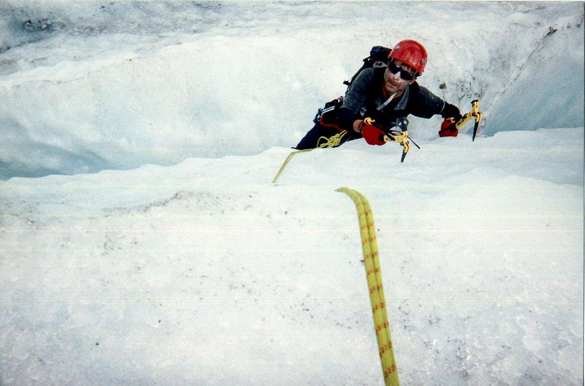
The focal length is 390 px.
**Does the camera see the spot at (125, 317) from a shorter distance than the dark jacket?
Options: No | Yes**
Yes

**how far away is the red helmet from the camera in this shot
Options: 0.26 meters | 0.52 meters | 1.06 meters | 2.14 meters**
2.14 meters

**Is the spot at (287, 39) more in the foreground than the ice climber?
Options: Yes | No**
No

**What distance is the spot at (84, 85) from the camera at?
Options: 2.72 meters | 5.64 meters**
2.72 meters

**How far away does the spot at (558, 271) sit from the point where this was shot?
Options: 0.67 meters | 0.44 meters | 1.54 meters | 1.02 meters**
1.54 meters

